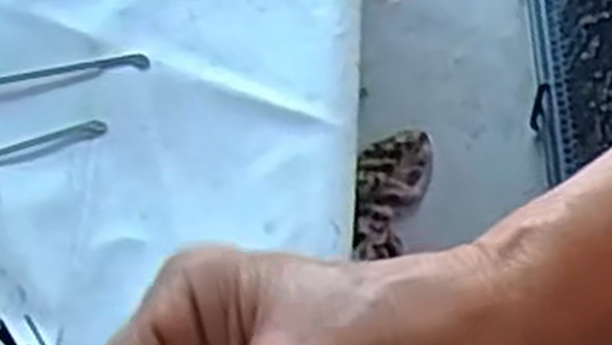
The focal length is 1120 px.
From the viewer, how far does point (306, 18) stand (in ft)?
1.883

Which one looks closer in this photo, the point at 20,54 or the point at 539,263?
the point at 539,263

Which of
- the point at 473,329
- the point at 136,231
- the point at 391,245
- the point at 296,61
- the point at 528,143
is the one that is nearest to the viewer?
the point at 473,329

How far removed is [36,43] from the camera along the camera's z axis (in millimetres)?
567

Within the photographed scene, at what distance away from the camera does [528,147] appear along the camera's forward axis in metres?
1.212

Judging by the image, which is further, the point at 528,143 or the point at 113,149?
the point at 528,143

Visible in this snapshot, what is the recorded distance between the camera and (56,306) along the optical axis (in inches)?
19.03

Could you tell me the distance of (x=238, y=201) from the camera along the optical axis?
1.678 feet

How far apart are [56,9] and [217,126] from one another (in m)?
0.115

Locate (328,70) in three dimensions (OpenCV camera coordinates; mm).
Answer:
(11, -50, 552)

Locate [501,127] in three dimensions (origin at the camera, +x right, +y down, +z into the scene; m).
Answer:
(0.215, -0.049, 1.227)

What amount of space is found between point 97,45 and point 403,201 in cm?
63.1

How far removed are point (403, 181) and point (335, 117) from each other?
2.108ft

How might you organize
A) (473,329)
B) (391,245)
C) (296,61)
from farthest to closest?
(391,245)
(296,61)
(473,329)

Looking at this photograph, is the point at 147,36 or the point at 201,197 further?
the point at 147,36

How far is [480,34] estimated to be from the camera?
1.308m

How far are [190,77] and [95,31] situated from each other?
59 millimetres

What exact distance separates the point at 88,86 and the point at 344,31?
0.129 m

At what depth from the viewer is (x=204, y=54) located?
563 mm

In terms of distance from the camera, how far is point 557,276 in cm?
27.9

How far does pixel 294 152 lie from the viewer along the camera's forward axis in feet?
1.706

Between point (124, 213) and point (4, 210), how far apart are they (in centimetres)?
5.3

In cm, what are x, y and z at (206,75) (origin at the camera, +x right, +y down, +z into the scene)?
(-4.8, -4.7, 55.2)
